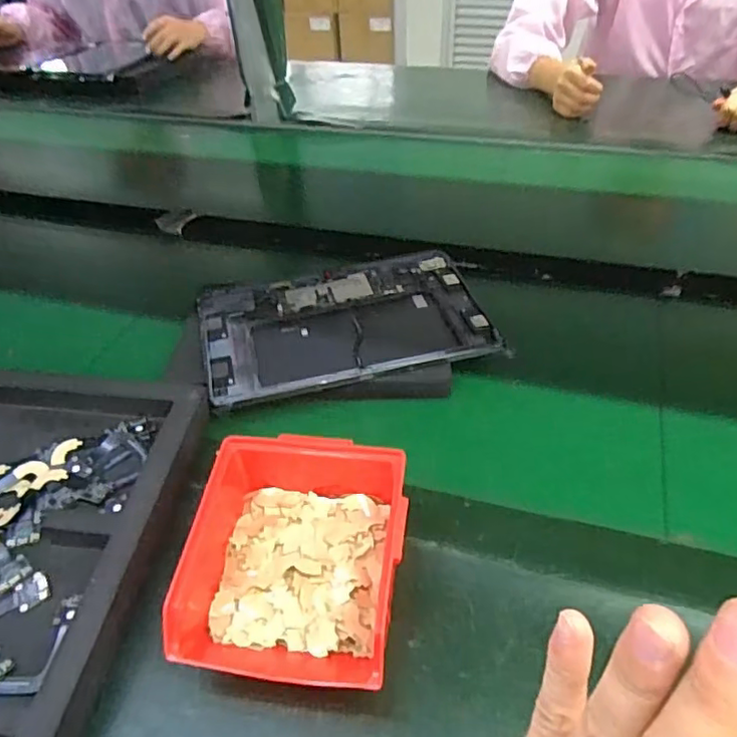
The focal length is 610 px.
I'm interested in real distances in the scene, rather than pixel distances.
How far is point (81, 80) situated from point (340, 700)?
43.88 inches

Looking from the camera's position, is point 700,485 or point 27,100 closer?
point 700,485

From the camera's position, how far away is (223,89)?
51.52 inches

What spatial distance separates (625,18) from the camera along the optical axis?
46.74 inches

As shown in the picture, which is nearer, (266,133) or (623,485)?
(623,485)

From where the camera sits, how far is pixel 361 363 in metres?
0.52

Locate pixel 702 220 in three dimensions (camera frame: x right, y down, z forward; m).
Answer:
(0.644, -0.286, 1.175)

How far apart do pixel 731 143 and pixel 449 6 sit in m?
1.80

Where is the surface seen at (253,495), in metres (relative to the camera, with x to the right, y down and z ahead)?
(-0.081, 0.089, 0.426)

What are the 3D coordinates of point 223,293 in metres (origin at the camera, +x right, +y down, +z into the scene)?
(-0.143, -0.074, 0.602)

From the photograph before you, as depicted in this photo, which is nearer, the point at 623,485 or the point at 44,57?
the point at 623,485

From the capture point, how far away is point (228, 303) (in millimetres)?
588

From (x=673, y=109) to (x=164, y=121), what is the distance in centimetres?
105.0

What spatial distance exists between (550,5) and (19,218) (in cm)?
99.7

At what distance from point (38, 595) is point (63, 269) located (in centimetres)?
52.0

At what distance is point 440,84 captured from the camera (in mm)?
1185

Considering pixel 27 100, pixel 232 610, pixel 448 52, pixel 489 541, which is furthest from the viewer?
pixel 448 52

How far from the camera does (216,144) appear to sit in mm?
1030

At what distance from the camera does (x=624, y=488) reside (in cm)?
45.3

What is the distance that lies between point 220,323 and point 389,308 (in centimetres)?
15.9

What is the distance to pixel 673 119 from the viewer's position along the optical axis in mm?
1321

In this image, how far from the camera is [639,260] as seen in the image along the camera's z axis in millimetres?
1289

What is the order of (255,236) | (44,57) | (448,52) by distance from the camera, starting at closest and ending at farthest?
(255,236), (44,57), (448,52)
